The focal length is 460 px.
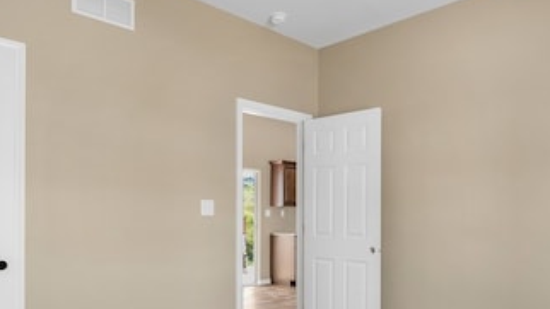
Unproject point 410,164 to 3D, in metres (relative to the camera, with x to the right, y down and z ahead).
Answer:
(1.12, 0.10, 3.75)

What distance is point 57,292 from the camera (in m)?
2.71

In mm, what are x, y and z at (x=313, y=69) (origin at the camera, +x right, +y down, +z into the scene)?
(381, -805, 4553)

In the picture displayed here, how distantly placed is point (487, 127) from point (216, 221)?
2.16 metres

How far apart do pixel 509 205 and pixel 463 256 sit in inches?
19.9

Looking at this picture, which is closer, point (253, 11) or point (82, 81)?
point (82, 81)

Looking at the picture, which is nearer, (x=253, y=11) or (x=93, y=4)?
(x=93, y=4)

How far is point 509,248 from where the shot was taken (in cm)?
312

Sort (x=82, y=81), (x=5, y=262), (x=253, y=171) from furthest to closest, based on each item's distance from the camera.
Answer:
(x=253, y=171) > (x=82, y=81) > (x=5, y=262)

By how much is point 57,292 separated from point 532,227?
10.2ft

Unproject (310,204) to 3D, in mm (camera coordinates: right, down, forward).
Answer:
(333, 479, 4233)

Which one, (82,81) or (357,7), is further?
(357,7)

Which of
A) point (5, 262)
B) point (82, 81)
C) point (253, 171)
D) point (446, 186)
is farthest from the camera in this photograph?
point (253, 171)

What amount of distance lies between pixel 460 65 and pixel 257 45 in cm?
166

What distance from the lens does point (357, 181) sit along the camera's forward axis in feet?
12.8

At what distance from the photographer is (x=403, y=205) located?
375cm

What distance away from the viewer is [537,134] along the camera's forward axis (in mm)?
3074

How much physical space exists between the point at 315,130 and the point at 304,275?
1363mm

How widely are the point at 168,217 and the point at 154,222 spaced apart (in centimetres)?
12

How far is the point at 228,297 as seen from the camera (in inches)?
141

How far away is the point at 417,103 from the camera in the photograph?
3.76 meters

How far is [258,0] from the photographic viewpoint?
3.66 m

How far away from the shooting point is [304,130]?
4.35 meters
